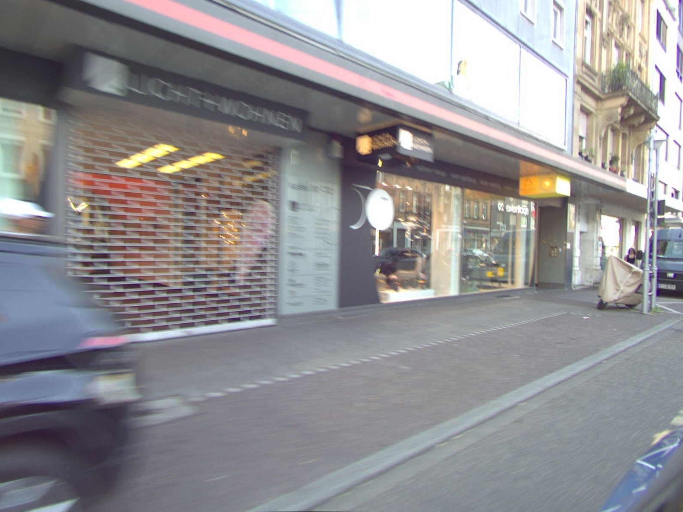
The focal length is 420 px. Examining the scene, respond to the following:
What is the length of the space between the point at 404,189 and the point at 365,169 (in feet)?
15.2

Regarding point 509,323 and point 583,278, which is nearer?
point 509,323

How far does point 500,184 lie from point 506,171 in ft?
1.38

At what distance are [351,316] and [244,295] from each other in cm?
234

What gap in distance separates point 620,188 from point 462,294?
28.0ft

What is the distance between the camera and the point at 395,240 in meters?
17.7

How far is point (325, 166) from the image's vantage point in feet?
26.0

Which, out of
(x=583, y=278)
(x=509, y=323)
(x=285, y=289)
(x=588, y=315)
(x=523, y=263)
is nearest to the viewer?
(x=285, y=289)

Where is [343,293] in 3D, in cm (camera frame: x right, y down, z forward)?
(3, 72, 840)

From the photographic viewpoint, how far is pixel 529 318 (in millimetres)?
9270

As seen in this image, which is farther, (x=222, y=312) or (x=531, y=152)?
(x=531, y=152)

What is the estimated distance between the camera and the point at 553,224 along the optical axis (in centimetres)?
1683

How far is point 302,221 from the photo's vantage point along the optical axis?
7.62 m

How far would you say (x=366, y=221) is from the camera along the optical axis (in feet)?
28.9

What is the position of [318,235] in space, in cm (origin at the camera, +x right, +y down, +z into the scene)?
(-45, -36, 784)

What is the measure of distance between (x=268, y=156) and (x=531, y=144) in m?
6.20

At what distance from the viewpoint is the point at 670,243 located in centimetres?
1711

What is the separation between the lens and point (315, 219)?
7826 millimetres

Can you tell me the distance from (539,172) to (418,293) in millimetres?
5086

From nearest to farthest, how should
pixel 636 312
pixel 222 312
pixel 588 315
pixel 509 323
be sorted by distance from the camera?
pixel 222 312, pixel 509 323, pixel 588 315, pixel 636 312

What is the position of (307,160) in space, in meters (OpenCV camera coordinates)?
(-0.61, -1.66, 7.62)

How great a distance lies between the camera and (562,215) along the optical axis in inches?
652

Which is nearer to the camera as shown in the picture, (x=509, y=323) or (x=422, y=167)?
(x=509, y=323)
